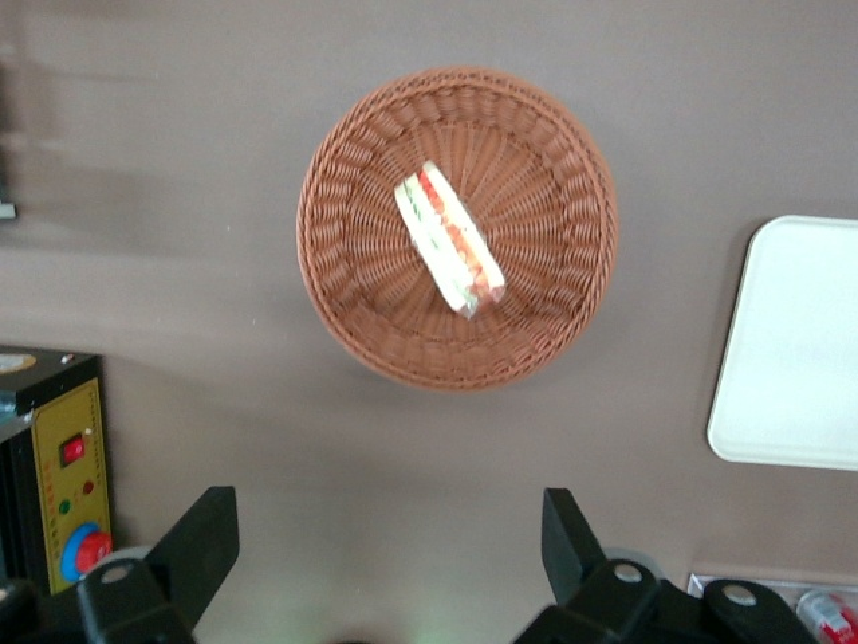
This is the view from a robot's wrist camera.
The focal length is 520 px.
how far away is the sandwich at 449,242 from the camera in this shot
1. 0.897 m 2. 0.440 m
2. 0.440 m
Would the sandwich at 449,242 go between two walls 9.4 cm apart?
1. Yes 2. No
1. Yes
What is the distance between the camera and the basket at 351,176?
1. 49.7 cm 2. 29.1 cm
1. 49.7 cm
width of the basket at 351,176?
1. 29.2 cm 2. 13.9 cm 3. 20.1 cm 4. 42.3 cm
1. 29.2 cm
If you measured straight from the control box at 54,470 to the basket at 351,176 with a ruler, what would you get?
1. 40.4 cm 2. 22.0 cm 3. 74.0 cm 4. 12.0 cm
1. 40.4 cm
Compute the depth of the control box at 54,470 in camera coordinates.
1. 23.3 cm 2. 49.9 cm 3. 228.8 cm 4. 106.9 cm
2. 49.9 cm
